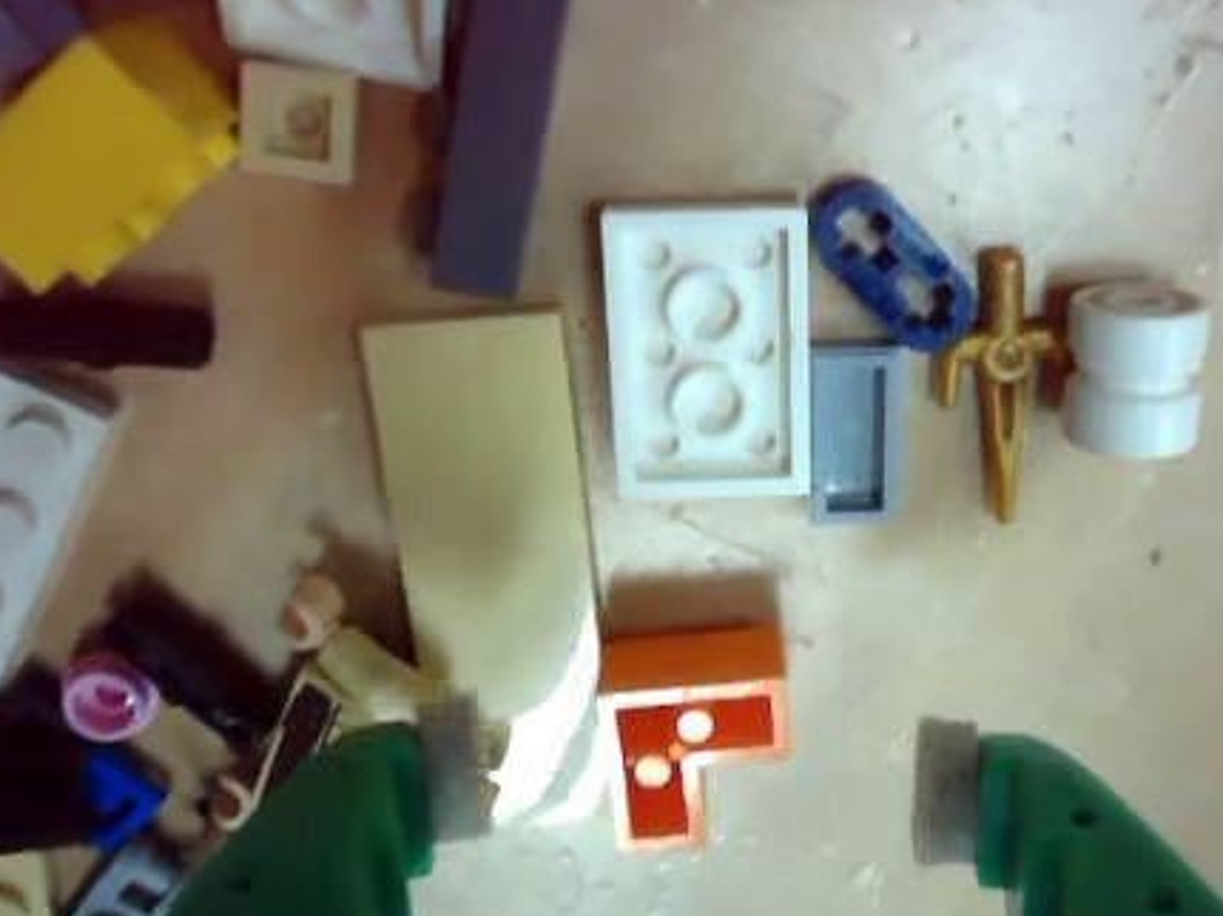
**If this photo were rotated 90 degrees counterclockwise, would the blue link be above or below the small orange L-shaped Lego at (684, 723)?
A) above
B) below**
A

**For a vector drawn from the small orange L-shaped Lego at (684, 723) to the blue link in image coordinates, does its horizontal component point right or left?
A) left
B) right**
B

